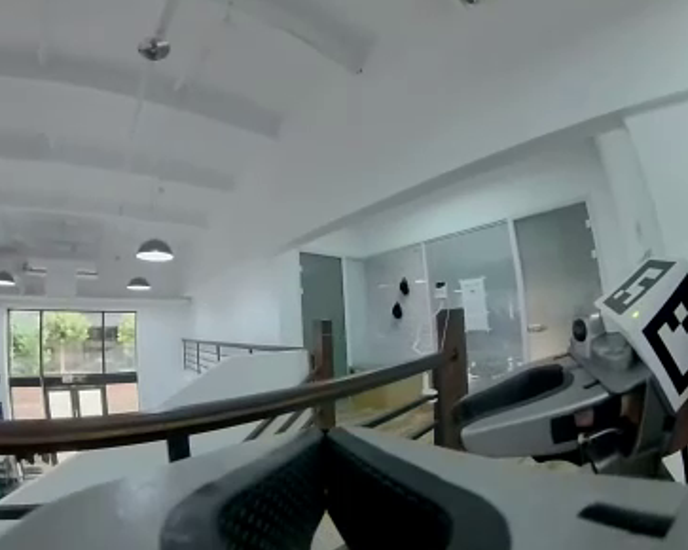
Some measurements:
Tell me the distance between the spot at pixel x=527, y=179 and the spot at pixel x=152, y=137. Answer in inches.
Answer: About 197.7 in, straight-line.
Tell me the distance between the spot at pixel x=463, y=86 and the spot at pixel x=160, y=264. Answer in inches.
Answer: About 269.8 in, straight-line.
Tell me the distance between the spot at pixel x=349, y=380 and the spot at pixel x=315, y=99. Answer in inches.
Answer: About 126.8 in, straight-line.
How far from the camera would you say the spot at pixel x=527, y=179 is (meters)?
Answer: About 3.321 m from the camera.
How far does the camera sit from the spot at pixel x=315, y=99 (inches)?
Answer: The camera is 122.3 in from the spot at pixel x=315, y=99.
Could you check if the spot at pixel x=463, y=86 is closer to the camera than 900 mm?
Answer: No.
